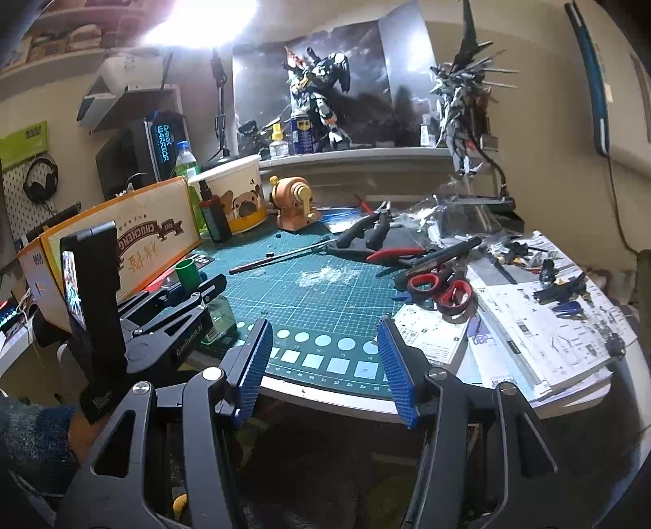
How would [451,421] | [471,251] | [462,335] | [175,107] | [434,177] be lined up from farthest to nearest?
[175,107]
[434,177]
[471,251]
[462,335]
[451,421]

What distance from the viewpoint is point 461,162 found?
15.37 inches

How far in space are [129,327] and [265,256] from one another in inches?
10.57

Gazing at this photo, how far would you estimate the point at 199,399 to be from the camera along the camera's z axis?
2.43 inches

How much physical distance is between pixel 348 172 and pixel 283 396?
555 mm

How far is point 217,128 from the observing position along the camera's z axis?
61.9 cm

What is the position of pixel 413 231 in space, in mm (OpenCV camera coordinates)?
(138, -47, 369)

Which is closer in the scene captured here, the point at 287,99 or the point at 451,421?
the point at 451,421

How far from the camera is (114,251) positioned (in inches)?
4.15

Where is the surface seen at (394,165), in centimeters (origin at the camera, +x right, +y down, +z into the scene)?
(16.8, -23.1, 55.4)

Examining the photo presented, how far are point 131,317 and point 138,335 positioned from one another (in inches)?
2.06

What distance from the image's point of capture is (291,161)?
53.6cm

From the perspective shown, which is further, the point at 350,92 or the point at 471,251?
the point at 350,92

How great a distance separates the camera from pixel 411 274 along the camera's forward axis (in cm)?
26.7

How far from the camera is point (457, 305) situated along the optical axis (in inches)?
8.02

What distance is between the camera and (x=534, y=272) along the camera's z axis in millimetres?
236

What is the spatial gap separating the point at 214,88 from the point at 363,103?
0.513 m
